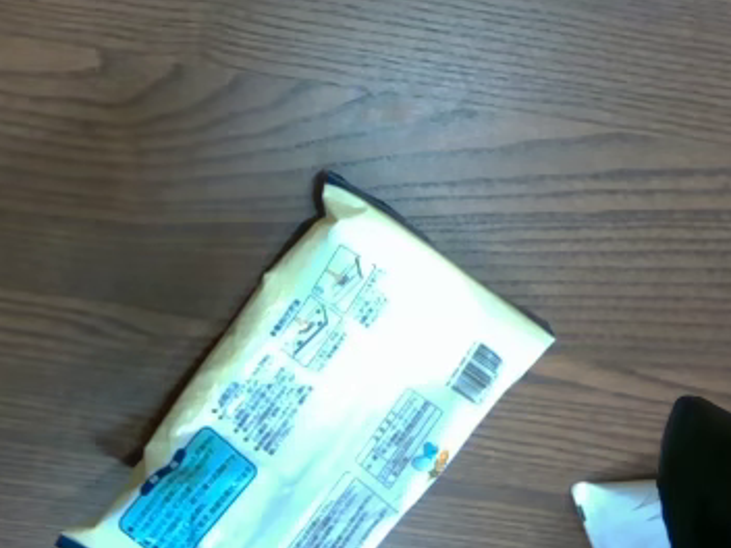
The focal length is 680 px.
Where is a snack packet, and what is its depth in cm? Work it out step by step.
Position in the image: (366, 360)
Edge pixels: (200, 367), (400, 516)
Span in the image = sqrt((400 - 200)**2 + (516 - 367)**2) = 249 px
Actual span ~ 11.6 cm
Depth = focal length * actual span / span in the image = 680 * 11.6 / 249 = 31.7 cm
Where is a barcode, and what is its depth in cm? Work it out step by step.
Position in the image: (476, 376)
Edge pixels: (465, 395), (491, 350)
Span in the image = sqrt((491 - 465)**2 + (395 - 350)**2) = 52 px
Actual span ~ 2.4 cm
Depth = focal length * actual span / span in the image = 680 * 2.4 / 52 = 31.4 cm
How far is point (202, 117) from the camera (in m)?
0.335
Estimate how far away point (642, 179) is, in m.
0.349
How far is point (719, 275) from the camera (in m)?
0.355
